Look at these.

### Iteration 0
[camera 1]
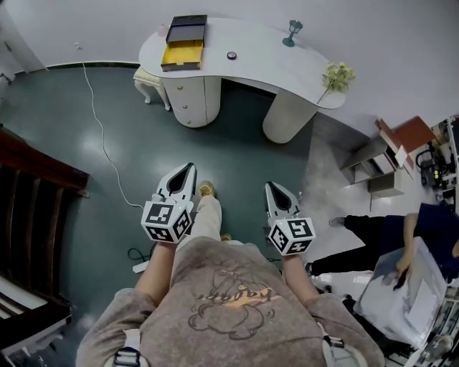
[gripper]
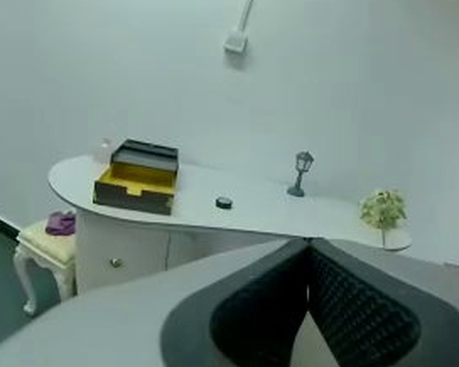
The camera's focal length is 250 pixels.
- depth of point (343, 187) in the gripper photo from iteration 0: 1165mm

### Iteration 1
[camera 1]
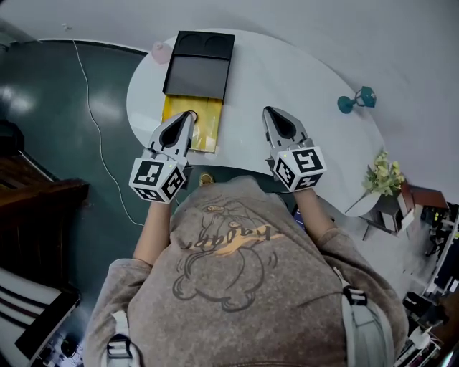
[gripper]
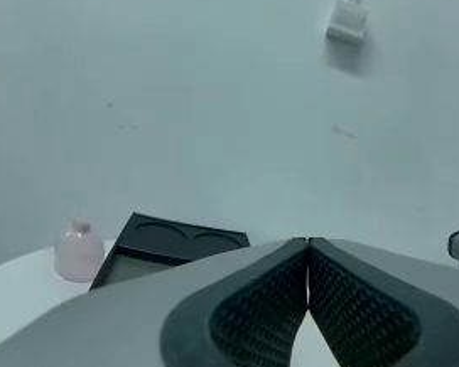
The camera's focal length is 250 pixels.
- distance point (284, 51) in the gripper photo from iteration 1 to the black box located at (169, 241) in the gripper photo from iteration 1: 459mm
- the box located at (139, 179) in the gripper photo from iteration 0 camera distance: 808mm
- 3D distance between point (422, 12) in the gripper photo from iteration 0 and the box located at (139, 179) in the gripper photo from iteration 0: 1553mm
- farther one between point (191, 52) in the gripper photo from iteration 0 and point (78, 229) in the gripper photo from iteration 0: Point (191, 52) in the gripper photo from iteration 0
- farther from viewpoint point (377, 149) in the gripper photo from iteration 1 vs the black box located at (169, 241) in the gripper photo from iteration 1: Point (377, 149) in the gripper photo from iteration 1
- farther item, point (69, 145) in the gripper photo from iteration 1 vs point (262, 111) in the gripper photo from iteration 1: Point (69, 145) in the gripper photo from iteration 1
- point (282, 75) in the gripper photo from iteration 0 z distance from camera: 1047mm
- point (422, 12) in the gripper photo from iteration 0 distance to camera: 875mm
